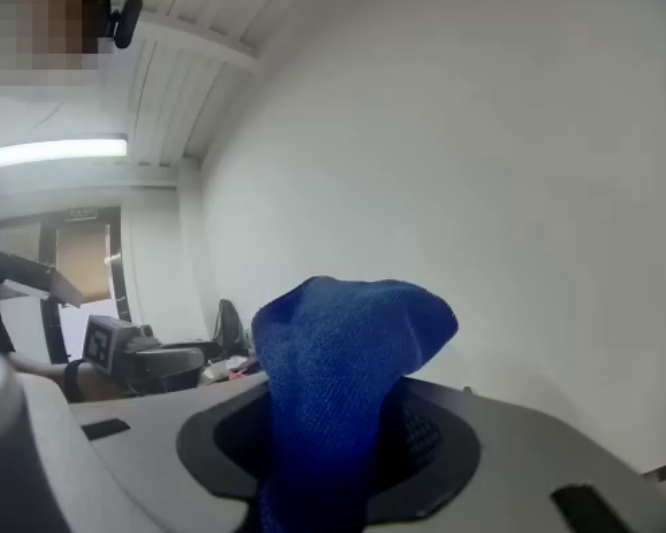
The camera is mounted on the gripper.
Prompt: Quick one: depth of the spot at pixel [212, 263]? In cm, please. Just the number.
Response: 162.3

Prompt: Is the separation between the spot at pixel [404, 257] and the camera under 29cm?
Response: nope

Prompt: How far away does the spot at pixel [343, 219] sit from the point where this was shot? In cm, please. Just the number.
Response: 69.0

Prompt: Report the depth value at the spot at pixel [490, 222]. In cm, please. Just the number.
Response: 41.6

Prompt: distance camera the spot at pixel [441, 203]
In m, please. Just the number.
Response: 0.485

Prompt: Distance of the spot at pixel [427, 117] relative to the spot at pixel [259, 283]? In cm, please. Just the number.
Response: 105.5

